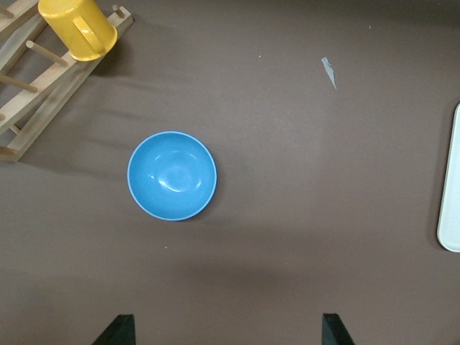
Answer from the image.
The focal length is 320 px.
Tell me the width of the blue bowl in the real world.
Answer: 137 millimeters
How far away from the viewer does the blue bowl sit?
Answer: 518 millimeters
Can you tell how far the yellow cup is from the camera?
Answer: 405 millimeters
